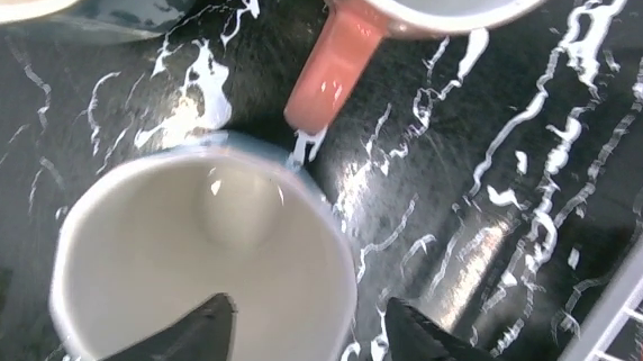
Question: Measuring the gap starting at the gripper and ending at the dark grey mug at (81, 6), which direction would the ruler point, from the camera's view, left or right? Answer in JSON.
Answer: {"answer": "left"}

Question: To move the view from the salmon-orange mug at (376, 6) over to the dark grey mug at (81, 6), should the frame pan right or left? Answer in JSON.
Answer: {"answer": "left"}

